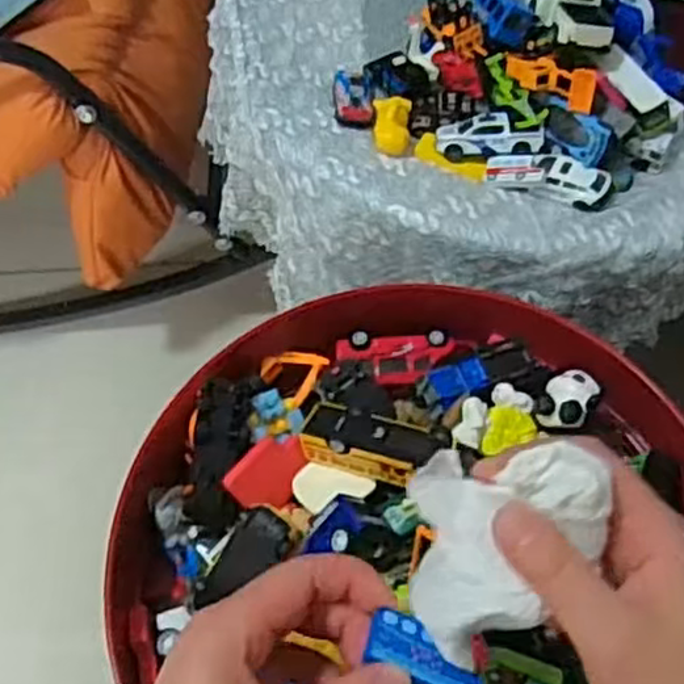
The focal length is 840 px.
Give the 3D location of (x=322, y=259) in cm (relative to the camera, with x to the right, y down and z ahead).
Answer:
(-1.6, -6.7, 68.3)

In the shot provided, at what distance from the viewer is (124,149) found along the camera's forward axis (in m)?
0.964

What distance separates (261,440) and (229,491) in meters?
0.033

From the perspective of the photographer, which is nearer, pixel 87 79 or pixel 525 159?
pixel 525 159

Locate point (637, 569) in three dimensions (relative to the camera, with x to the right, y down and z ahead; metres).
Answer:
(0.109, 0.083, 0.314)

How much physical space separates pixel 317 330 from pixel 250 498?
12.2 cm

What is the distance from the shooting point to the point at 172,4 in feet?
3.587

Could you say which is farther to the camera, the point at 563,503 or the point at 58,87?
the point at 58,87

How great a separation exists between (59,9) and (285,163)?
47.2cm

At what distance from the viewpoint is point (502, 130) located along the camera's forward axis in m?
0.632

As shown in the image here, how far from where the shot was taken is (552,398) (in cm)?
47.9

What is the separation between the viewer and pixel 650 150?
2.095 feet

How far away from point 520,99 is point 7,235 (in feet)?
3.214

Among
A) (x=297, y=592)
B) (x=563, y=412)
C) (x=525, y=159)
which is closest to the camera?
(x=297, y=592)

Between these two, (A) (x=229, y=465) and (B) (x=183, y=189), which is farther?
(B) (x=183, y=189)

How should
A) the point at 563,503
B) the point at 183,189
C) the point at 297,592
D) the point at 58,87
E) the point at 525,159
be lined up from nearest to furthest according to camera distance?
the point at 563,503
the point at 297,592
the point at 525,159
the point at 58,87
the point at 183,189

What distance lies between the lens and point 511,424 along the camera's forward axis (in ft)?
1.566

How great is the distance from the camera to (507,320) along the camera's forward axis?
546 millimetres

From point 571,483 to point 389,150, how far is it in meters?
0.393

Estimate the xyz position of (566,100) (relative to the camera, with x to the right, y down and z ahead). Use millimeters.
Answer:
(171, -184, 626)

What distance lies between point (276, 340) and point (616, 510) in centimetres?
26.4

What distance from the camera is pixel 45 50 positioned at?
0.899 m

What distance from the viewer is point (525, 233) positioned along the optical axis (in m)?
0.604
